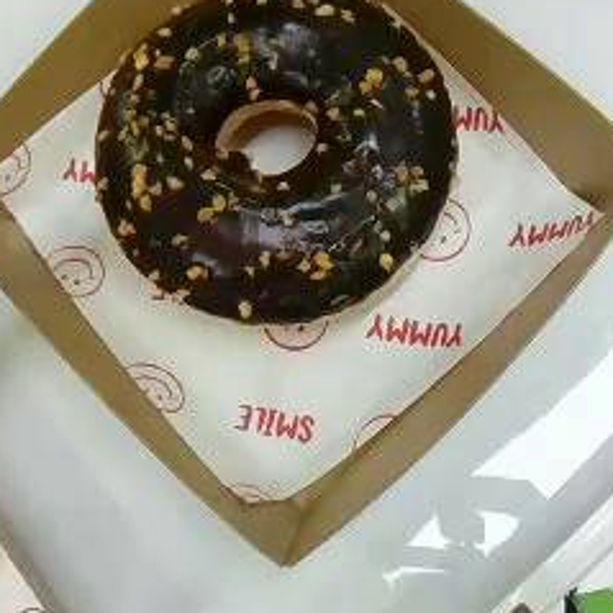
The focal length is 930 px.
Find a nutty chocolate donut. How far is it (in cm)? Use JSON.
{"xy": [244, 244], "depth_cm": 21.7}
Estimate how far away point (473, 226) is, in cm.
24.0
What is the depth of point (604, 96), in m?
0.23
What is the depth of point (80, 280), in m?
0.26
